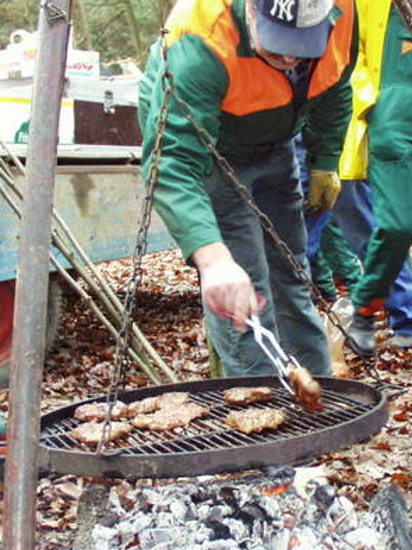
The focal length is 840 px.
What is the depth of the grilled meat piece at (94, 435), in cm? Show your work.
Endpoints: (68, 432), (131, 432)
Physical size ≈ 17.9 cm
Size in the image = 131 - 68 = 63 px
Distance = focal length × physical size / size in the image = 840 × 17.9 / 63 = 238.7 cm
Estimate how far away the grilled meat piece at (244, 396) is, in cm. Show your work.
Endpoints: (223, 396), (273, 395)
Physical size ≈ 16.4 cm
Size in the image = √((273 - 223)² + (396 - 395)²) = 50 px
Distance = focal length × physical size / size in the image = 840 × 16.4 / 50 = 275.5 cm
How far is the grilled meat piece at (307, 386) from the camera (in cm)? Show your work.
Endpoints: (297, 367), (314, 411)
Physical size ≈ 14.3 cm
Size in the image = √((314 - 297)² + (411 - 367)²) = 47 px
Distance = focal length × physical size / size in the image = 840 × 14.3 / 47 = 255.6 cm
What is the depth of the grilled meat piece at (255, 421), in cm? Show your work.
Endpoints: (225, 424), (285, 416)
Physical size ≈ 17.7 cm
Size in the image = √((285 - 225)² + (424 - 416)²) = 61 px
Distance = focal length × physical size / size in the image = 840 × 17.7 / 61 = 243.7 cm
